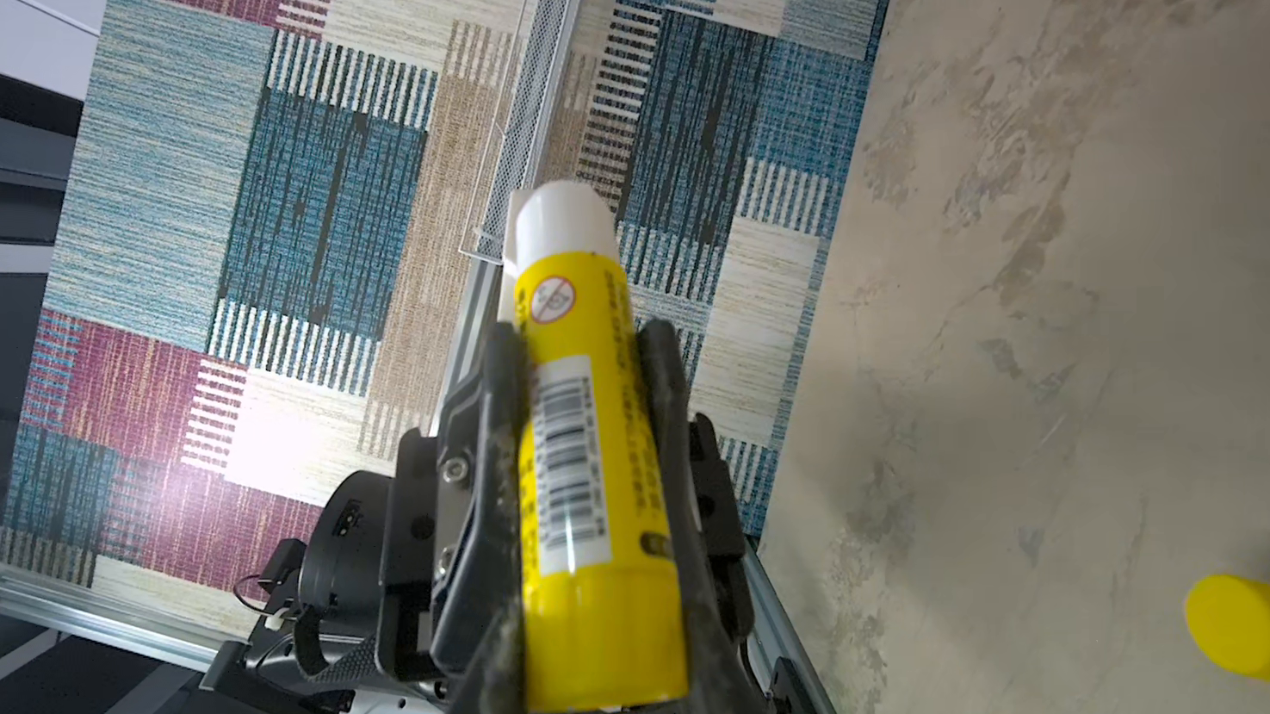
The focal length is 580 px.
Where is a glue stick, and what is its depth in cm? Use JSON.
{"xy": [598, 567], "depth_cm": 8.5}
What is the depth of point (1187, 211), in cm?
23.4
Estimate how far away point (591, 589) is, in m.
0.08
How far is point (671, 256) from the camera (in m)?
0.72
